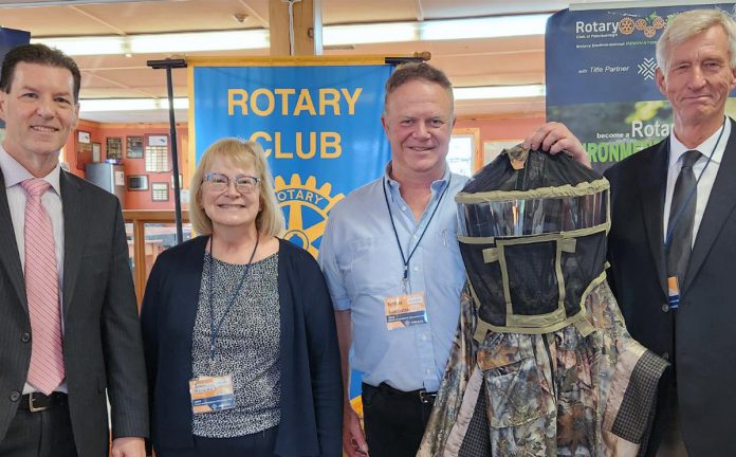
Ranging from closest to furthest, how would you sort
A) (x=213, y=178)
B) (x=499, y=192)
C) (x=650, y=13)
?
(x=499, y=192) → (x=213, y=178) → (x=650, y=13)

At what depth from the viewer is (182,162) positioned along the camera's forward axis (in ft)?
35.3

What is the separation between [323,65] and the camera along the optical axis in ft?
10.7

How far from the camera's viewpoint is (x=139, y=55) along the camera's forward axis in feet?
20.3

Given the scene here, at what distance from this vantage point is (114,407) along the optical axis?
5.80 ft

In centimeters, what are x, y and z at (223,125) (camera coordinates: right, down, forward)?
(-79, -56, 327)

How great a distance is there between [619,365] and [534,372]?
0.71 feet

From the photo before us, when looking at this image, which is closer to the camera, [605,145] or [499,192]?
[499,192]

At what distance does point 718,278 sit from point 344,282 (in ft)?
3.60

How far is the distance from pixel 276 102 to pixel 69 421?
203 centimetres

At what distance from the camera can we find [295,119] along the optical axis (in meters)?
3.25

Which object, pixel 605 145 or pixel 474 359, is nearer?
pixel 474 359

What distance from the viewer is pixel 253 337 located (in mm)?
1776

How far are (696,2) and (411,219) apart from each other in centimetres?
214

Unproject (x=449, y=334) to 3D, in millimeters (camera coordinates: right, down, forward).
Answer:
(248, 322, 1812)

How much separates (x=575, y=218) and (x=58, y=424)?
58.8 inches

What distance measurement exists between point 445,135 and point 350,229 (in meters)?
0.43

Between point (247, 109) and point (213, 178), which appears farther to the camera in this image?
point (247, 109)

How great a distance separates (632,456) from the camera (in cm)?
149

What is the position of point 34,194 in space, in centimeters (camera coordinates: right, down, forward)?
(-93, -10, 167)

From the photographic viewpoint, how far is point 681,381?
5.33 feet

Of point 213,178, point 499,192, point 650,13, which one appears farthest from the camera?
point 650,13

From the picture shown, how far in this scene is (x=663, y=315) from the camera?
1656 millimetres
